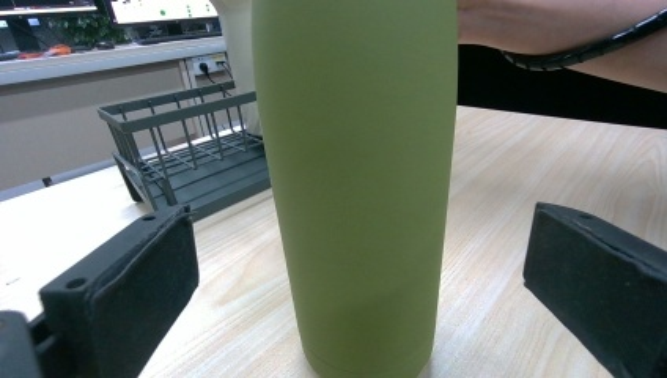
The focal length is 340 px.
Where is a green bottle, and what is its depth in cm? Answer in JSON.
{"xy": [357, 180], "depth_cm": 10.2}
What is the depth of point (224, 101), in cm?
30.7
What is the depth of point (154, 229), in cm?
7.6
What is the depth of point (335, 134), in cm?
9.6
